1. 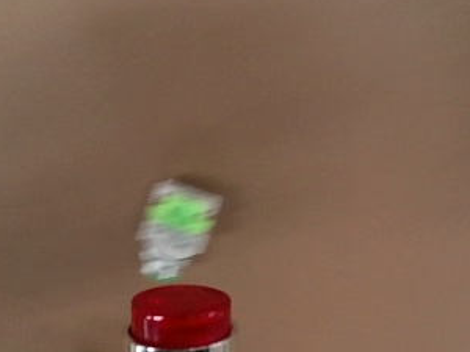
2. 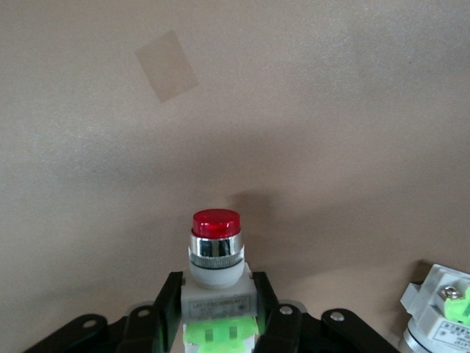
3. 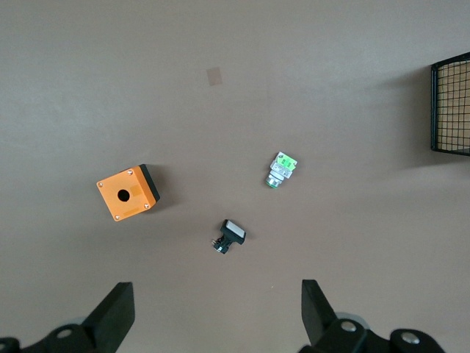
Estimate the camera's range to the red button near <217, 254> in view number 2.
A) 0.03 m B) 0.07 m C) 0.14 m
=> C
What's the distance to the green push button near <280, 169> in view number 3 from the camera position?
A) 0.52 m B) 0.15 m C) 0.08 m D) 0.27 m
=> A
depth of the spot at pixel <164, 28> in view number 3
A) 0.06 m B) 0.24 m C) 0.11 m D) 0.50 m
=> D
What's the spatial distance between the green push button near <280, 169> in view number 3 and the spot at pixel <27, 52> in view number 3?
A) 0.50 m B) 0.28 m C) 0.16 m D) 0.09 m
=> A
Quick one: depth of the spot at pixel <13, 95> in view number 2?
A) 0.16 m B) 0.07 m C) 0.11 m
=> A
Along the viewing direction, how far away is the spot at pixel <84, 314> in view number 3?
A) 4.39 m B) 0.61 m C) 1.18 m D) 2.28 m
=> B
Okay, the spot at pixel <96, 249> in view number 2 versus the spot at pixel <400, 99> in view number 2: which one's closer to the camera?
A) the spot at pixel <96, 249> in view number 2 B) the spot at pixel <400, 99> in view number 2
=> B
